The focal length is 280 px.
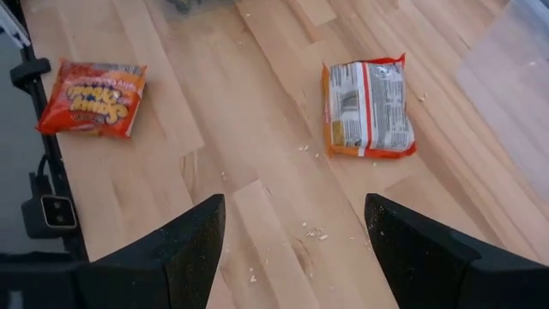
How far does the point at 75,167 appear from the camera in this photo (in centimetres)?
39.7

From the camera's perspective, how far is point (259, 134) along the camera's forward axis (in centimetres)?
39.7

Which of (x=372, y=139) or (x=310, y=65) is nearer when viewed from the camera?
(x=372, y=139)

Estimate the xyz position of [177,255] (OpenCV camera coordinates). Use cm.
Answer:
(-2.1, 2.2, 6.2)

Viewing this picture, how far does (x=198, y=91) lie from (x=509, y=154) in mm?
444

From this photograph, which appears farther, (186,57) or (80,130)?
(186,57)

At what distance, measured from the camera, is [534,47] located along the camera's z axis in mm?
298

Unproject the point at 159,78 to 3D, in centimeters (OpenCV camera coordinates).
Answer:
(-17.7, -12.1, 43.4)

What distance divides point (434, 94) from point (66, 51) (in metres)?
0.59

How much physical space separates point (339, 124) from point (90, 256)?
1.197ft

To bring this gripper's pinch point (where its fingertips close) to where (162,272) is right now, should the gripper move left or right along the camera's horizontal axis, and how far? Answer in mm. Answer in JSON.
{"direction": "left", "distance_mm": 33}

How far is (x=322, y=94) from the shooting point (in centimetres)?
41.0

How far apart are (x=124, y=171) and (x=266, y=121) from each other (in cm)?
21.2

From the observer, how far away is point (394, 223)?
0.09 meters

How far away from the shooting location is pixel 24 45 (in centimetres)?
46.7

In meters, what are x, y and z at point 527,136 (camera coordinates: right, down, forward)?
(0.346, -0.026, 0.375)

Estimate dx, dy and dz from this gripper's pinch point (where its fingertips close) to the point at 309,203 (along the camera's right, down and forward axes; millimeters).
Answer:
(38, 44, 254)

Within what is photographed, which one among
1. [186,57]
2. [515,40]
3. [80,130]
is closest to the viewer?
[515,40]

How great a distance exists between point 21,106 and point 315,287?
20.15 inches

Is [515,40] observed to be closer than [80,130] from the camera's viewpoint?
Yes

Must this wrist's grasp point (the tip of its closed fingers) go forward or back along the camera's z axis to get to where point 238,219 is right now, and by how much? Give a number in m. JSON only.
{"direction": "forward", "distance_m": 0.254}

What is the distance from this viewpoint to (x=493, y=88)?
39.8cm

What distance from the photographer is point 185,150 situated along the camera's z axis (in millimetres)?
396

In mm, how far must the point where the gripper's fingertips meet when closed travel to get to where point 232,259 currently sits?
270

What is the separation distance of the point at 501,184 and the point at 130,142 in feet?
1.67

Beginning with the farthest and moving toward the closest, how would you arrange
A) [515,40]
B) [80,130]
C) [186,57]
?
1. [186,57]
2. [80,130]
3. [515,40]

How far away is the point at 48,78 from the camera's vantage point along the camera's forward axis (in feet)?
1.46
